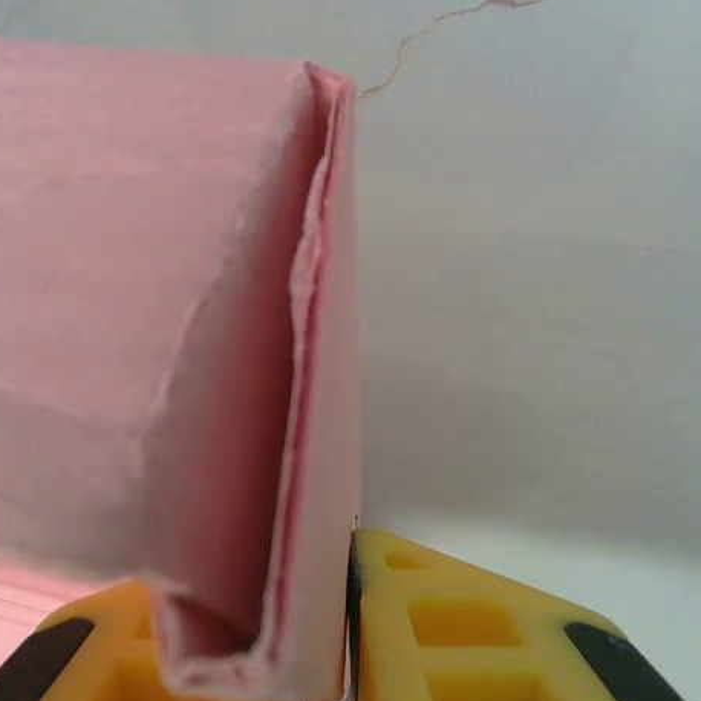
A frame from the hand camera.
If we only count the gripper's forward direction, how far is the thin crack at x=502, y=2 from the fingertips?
Approx. 0.111 m.
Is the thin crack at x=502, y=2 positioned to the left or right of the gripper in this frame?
The thin crack at x=502, y=2? right.
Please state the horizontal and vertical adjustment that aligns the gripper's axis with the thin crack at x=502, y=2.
The gripper should go 0.046 m right and 0.082 m up.
